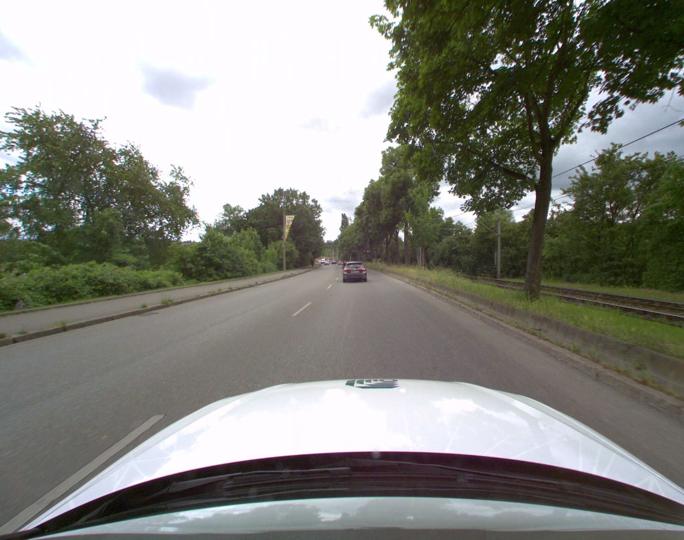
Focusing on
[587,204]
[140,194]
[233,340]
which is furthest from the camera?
[140,194]

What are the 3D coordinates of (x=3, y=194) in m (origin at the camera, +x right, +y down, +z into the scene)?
(-24.44, -5.47, 25.08)

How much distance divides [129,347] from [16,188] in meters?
29.3

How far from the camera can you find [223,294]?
16.2 meters

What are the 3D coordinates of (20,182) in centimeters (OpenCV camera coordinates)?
(-2321, -631, 2494)

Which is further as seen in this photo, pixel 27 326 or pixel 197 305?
pixel 197 305

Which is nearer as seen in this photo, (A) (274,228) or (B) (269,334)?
(B) (269,334)

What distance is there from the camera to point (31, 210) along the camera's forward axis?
24408mm

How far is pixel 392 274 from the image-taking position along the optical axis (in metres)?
30.4

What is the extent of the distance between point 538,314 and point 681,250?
20287 millimetres

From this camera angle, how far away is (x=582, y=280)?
25474 mm

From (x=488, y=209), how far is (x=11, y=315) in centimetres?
1548

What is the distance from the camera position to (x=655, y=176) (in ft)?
71.5

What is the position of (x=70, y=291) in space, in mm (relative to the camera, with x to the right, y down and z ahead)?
(-9830, 756, 12523)

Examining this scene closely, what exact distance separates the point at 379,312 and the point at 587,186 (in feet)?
83.2

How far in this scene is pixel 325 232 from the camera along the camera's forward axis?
7111 cm

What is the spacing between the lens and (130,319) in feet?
30.9

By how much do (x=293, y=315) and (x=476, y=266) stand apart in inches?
1702

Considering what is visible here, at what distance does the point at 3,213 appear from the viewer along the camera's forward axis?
23.1 m

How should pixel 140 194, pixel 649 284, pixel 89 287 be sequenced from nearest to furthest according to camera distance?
pixel 89 287
pixel 649 284
pixel 140 194

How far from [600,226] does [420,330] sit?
2519 centimetres

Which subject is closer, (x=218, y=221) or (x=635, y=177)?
(x=635, y=177)

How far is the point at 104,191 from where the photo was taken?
32850 mm
